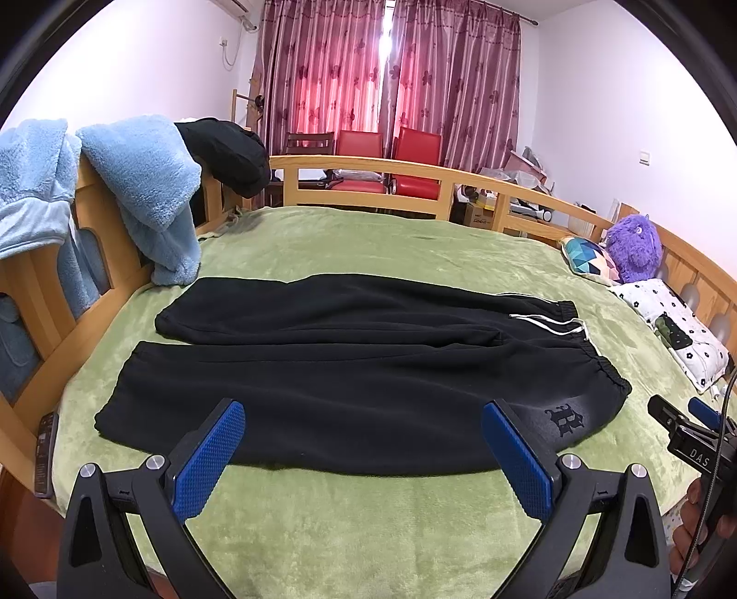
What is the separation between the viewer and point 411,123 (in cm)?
195.6

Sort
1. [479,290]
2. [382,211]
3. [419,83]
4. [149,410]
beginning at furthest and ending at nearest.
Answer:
[419,83] > [382,211] > [479,290] > [149,410]

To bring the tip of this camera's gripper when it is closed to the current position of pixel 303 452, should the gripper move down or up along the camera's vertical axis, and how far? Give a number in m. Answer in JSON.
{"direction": "down", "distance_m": 0.113}

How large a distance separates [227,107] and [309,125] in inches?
29.08

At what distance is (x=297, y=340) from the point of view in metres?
0.449

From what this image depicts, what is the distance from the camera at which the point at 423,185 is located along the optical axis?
1.850 metres

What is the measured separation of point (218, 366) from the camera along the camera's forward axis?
1.265 ft

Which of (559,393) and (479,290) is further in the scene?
(479,290)

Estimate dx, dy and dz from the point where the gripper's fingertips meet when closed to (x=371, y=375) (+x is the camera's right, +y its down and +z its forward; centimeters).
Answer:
(0.9, 4.5, 27.9)

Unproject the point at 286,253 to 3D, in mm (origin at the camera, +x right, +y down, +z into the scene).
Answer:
(-228, -194, 777)

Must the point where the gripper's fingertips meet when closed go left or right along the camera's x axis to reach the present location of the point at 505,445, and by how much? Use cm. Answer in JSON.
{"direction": "right", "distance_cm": 5.1}

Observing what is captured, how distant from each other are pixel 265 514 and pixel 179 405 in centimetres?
18.8

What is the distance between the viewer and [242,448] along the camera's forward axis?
282mm

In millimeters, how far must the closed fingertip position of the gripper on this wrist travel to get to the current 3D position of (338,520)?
203

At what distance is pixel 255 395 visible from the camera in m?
0.338

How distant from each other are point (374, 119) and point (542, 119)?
5.224ft

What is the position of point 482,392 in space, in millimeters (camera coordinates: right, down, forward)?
(176, 108, 392)

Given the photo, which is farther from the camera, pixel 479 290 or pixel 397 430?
pixel 479 290

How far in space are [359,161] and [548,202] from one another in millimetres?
880

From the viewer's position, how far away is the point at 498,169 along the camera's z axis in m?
2.145

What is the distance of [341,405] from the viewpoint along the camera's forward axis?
344 mm

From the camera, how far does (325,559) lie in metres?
0.201

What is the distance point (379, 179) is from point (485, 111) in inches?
51.98

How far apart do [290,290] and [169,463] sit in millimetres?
512

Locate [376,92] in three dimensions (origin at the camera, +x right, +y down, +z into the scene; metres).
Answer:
(0.091, -1.918, 1.808)

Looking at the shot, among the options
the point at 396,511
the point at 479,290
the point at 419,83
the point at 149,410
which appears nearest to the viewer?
the point at 396,511

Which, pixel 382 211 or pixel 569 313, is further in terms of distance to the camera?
pixel 382 211
